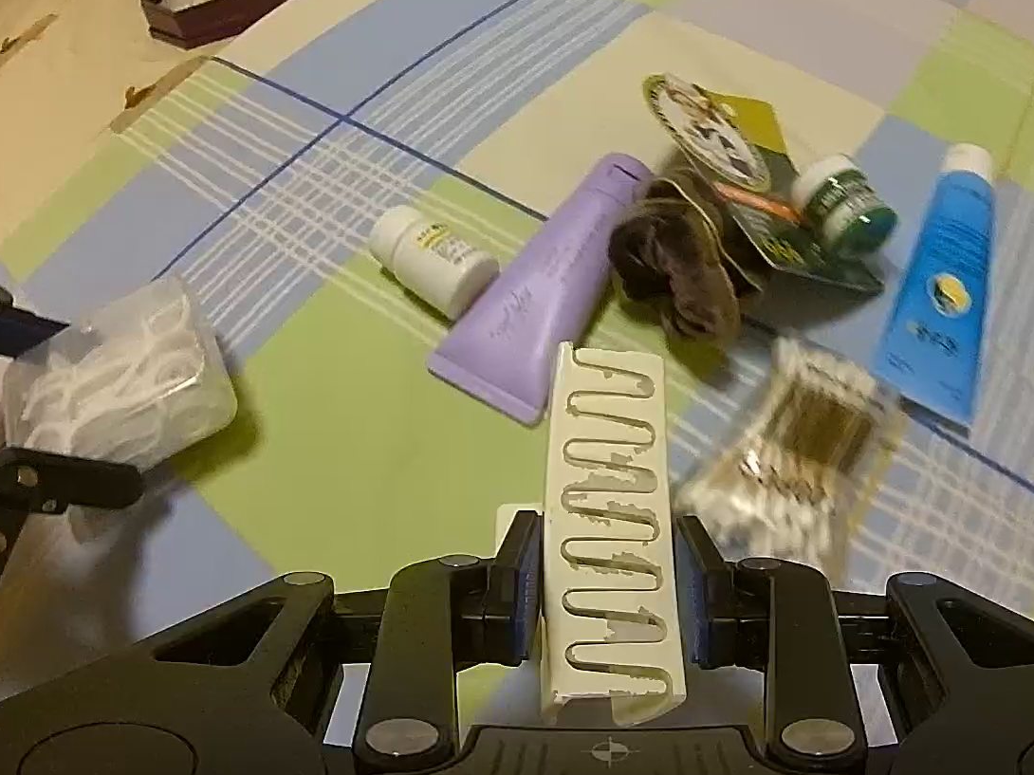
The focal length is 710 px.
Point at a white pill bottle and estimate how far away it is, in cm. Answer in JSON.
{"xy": [432, 262], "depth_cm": 23.7}
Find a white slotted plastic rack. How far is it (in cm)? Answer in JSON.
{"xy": [612, 466], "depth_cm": 13.6}
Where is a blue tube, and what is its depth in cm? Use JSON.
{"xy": [944, 286], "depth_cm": 25.3}
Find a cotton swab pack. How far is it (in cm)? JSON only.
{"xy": [802, 456], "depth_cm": 20.5}
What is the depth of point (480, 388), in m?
0.235
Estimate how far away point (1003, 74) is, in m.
0.365
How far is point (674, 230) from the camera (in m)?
0.217
